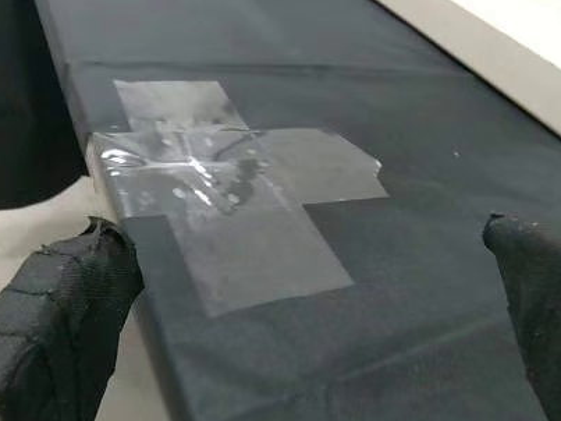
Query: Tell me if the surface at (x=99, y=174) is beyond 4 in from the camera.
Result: Yes
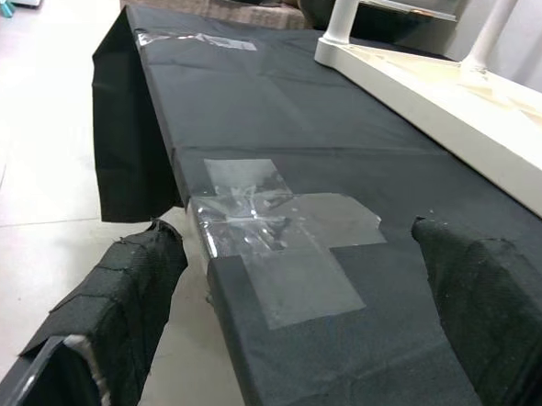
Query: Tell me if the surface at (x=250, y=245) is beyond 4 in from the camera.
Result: Yes
